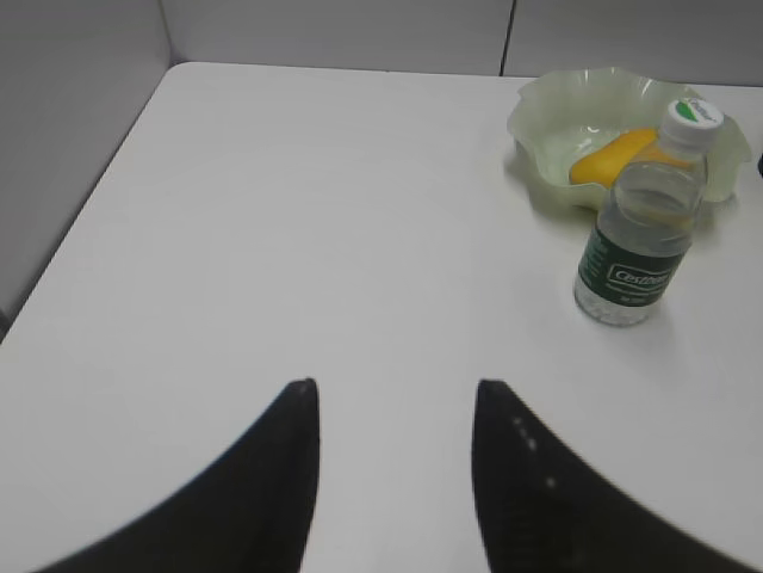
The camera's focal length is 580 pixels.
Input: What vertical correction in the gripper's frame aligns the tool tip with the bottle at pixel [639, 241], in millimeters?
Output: 51 mm down
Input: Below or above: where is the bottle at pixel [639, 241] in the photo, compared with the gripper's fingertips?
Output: above
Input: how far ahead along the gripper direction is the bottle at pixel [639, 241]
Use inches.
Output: 10.5 in
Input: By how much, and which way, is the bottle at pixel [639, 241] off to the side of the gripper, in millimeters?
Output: 165 mm to the right
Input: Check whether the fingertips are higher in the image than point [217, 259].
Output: no
